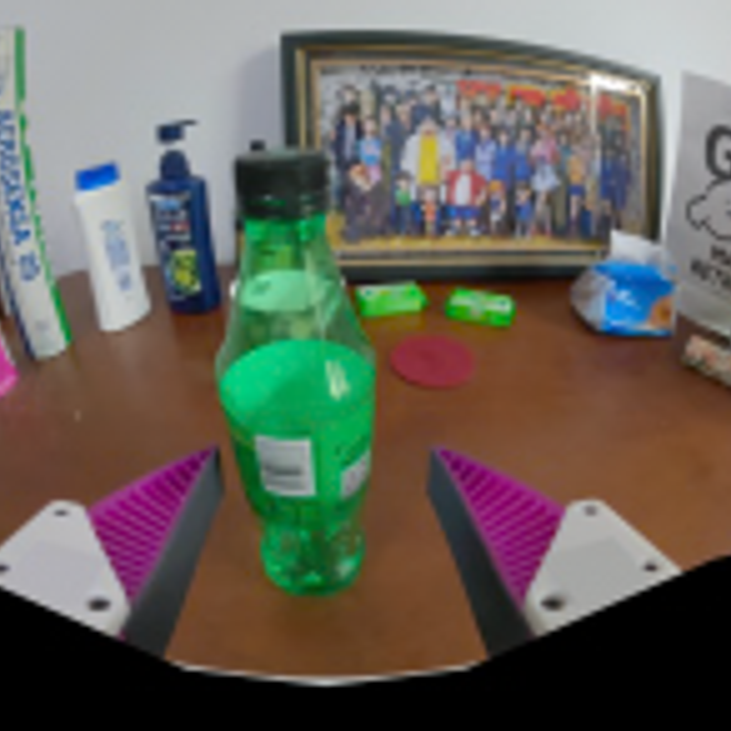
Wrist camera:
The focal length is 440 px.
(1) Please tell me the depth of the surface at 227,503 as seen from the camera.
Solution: Roughly 30.8 cm.
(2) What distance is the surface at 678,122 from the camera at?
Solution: Roughly 58.0 cm.
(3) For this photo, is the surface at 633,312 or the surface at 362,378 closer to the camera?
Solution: The surface at 362,378.
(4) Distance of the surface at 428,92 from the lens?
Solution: Roughly 51.0 cm.
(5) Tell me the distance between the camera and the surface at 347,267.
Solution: Roughly 59.8 cm.
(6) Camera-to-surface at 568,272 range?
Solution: Roughly 61.8 cm.
